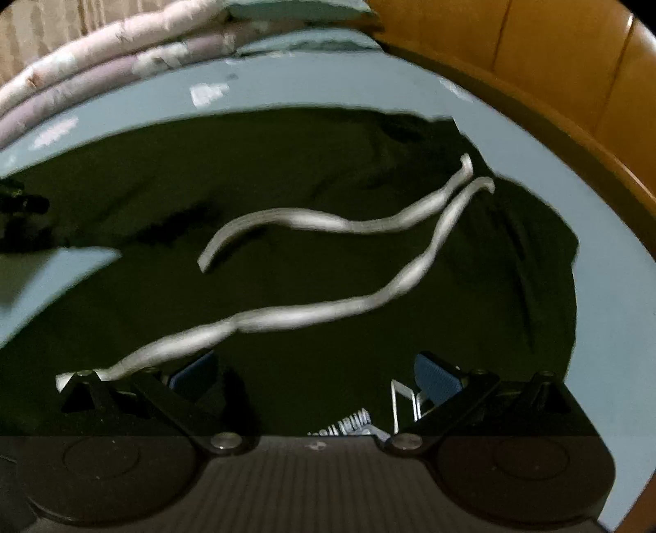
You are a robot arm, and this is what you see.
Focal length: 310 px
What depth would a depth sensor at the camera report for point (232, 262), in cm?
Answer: 21 centimetres
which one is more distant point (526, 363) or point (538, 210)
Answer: Point (538, 210)
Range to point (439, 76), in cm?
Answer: 57 centimetres
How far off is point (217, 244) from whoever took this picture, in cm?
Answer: 21 centimetres
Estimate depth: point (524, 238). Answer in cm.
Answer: 21 centimetres
